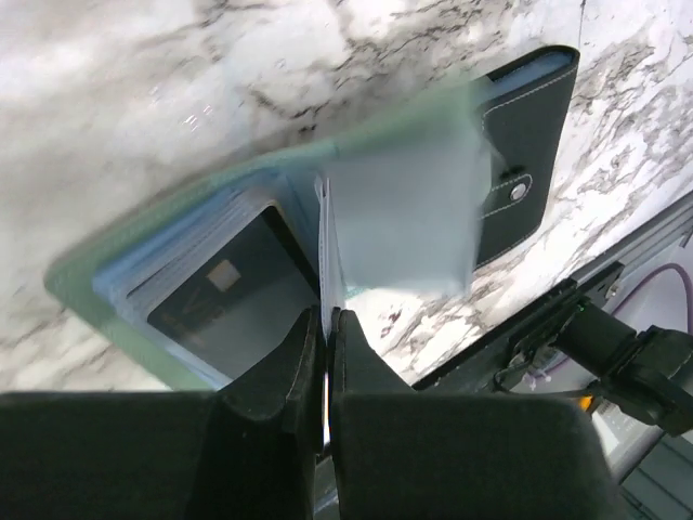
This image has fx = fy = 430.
Depth estimate for the point at (606, 186), please. [m] Format: JSON
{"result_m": 0.357}
the depth at the point at (304, 138), in m? Format: JSON
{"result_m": 0.159}
How far away does the point at (394, 377) sit from the point where this was shot, in m? Format: JSON
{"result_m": 0.086}
